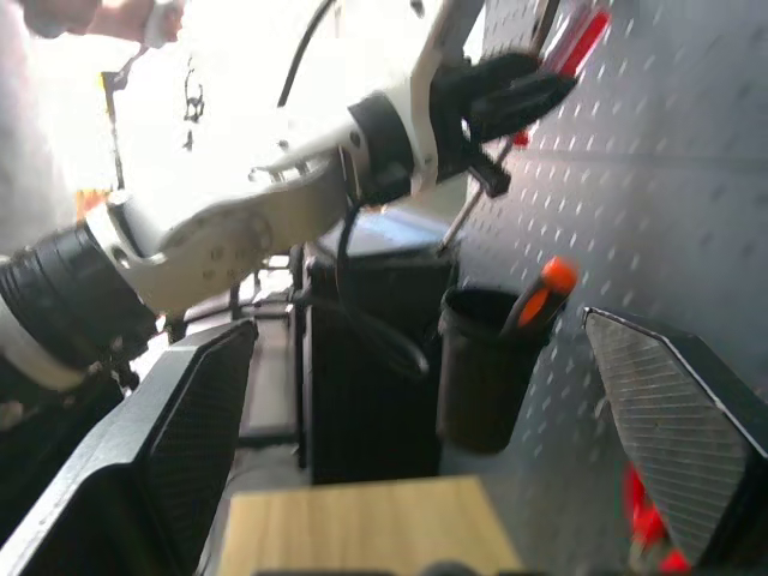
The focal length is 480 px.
### Along the viewing direction, how far away is the screwdriver seen at (545, 297)? Answer in a sentence.
I'd say 11.9in.

### Looking at the picture, what's the actual width of the screwdriver seen at (545, 297)? Answer in a sentence.
My estimate is 1.0in.

### Longest side of the screwdriver seen at (545, 297) — how long? Tell me briefly.
Maybe 2.2in.

